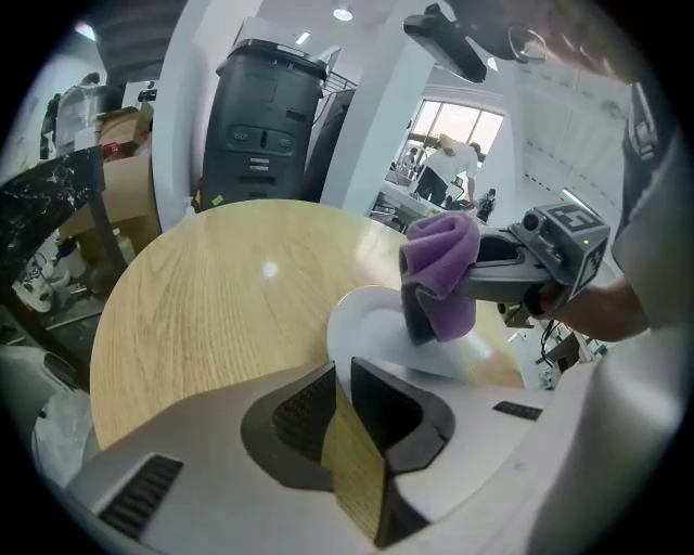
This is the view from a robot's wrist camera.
1. How far does the cloth lie from the point of view of this shot? Tell me briefly. Not visible? Then just say "N/A".
0.098 m or so.
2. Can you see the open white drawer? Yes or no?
No
3. Kindly provide the distance between the spot at <325, 284> and the spot at <291, 156>. Tell me briefly.
Just about 0.908 m.
